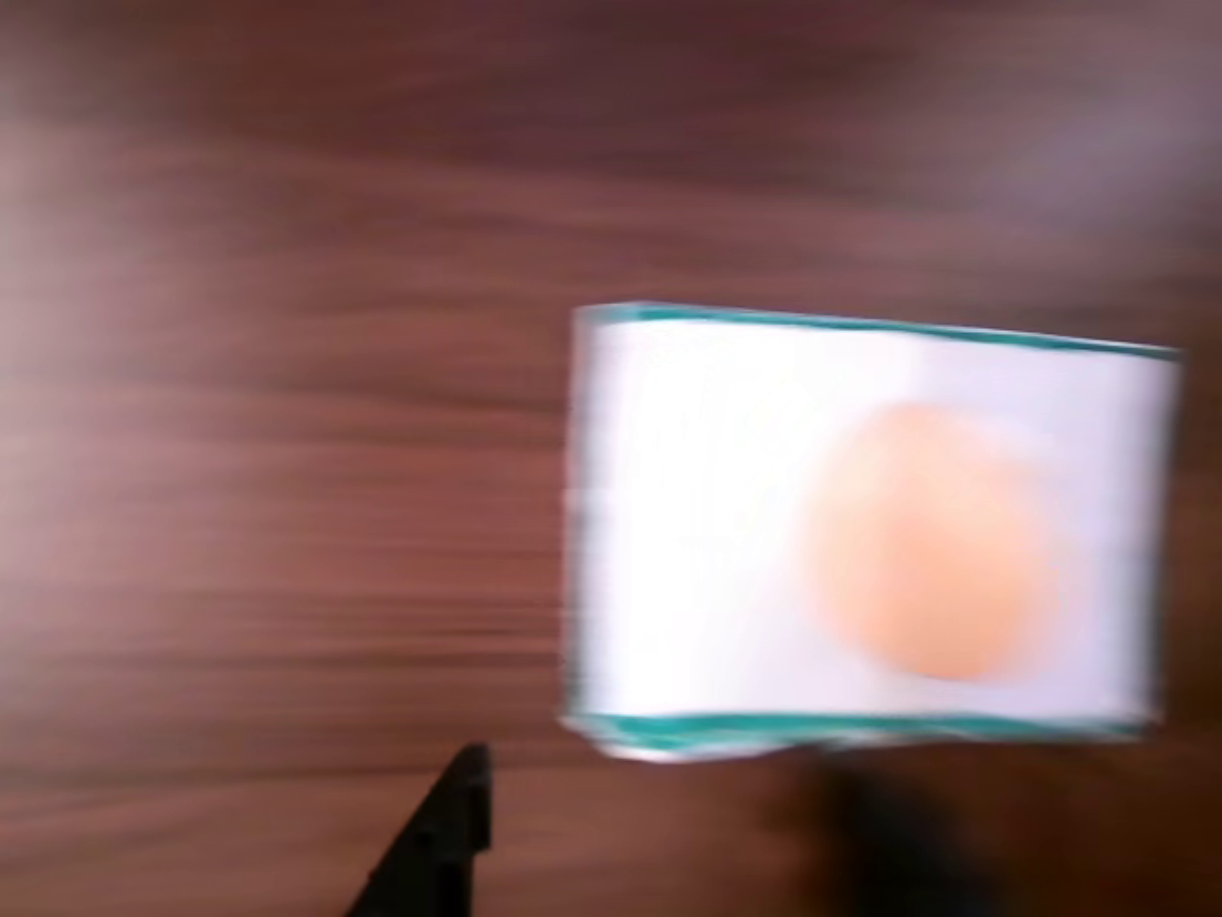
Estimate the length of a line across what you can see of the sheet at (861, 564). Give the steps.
Physical size ≈ 13.8 cm
Opposite edges: (849, 746), (879, 321)
Apparent size = √((879 - 849)² + (746 - 321)²) = 426 px
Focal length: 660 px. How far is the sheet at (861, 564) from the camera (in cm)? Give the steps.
Depth = focal length · physical size / apparent size = 660 · 13.8 / 426 = 21.4 cm
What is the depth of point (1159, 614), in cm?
23.4
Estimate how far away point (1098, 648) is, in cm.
22.9
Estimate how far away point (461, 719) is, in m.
0.194
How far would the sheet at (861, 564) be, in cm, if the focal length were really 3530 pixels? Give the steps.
Depth = focal length · physical size / apparent size = 3530 · 13.8 / 426 = 114.4 cm
